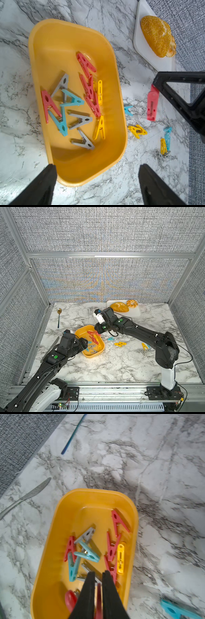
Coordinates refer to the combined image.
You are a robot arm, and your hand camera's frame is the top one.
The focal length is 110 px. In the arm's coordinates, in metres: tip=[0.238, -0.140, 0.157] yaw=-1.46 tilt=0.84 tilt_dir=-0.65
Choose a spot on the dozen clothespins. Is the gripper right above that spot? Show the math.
Dozen clothespins: pixel (75, 100)
Where the gripper would land: (46, 140)
Offset right in the picture: about 0.047 m
Offset up in the picture: about 0.070 m
Picture right, in the arm's axes = (cos(yaw), sin(yaw)) = (cos(-1.46), sin(-1.46)) = (0.111, -0.994)
Picture up, in the arm's axes = (-sin(yaw), cos(yaw)) = (0.994, 0.111)
Move = offset right * picture right + offset up * picture up = 0.047 * (0.111, -0.994) + 0.070 * (0.994, 0.111) = (0.075, -0.039) m
New position = tip + move = (0.238, -0.140) + (0.075, -0.039) = (0.313, -0.179) m
Distance to move = sqrt(0.075^2 + (-0.039)^2) = 0.085 m
Lined up (within 0.02 m)? 0.085 >= 0.02, so no
